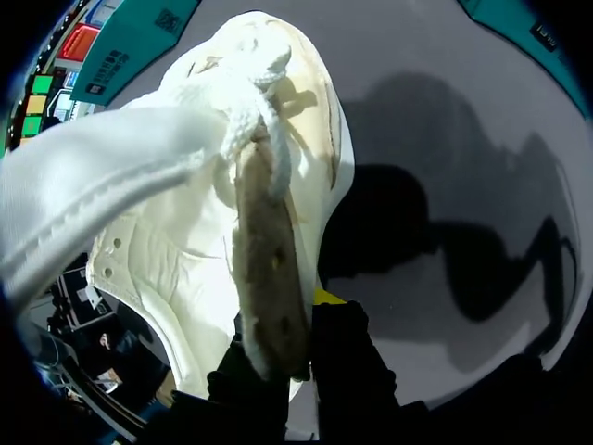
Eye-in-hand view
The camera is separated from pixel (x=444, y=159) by 4.2in.
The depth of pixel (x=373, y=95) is 4.6in.
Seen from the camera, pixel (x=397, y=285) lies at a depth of 4.9in.
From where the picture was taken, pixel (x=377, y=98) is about 4.6in away.
